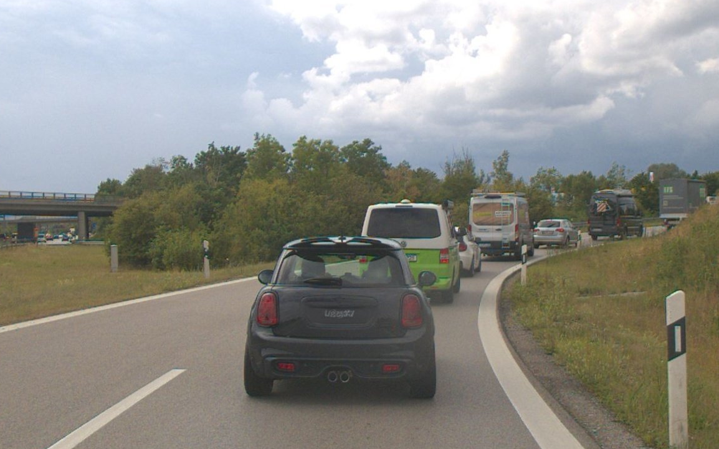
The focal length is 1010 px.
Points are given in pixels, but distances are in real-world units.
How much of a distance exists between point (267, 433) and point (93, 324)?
27.8ft

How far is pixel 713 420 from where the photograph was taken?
779 cm

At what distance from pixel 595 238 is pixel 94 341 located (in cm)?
3920

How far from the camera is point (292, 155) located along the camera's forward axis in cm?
6829

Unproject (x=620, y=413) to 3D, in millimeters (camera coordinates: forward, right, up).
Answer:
(8607, 2210, -1525)

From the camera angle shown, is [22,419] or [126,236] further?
[126,236]

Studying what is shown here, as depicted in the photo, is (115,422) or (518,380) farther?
(518,380)

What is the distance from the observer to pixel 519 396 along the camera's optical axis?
9291 millimetres

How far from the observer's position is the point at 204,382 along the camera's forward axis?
32.6 ft

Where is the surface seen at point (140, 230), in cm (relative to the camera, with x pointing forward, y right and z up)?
(5443, -1193, -29)

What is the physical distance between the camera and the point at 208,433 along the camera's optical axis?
24.7ft

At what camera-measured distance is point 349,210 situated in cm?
5807

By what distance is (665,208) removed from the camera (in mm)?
75200

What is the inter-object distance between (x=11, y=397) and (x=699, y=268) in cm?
1590

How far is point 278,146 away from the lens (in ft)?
231

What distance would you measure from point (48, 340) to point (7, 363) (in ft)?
7.13

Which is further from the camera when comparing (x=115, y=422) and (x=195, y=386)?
(x=195, y=386)

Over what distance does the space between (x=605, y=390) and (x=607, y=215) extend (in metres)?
51.6

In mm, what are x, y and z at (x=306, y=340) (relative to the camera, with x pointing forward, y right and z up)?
(8607, -459, -952)

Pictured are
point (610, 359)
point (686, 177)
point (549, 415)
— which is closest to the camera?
point (549, 415)

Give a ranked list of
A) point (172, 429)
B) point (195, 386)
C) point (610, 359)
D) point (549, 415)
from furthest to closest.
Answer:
point (610, 359)
point (195, 386)
point (549, 415)
point (172, 429)

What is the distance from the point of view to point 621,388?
9.88 m

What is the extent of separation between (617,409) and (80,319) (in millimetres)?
9976
